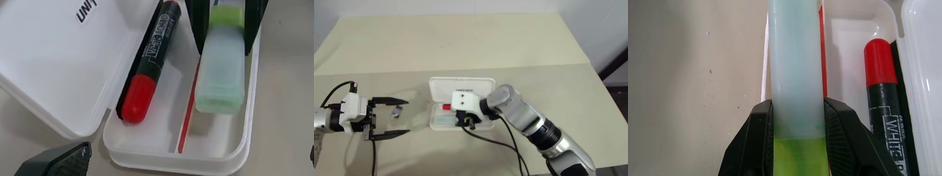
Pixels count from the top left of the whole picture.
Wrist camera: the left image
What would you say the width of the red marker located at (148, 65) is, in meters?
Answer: 0.016 m.
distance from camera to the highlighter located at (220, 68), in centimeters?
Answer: 18.7 cm.
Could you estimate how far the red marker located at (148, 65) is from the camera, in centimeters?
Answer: 22.8 cm.
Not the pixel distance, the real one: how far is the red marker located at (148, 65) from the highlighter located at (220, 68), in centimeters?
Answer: 6.2 cm.
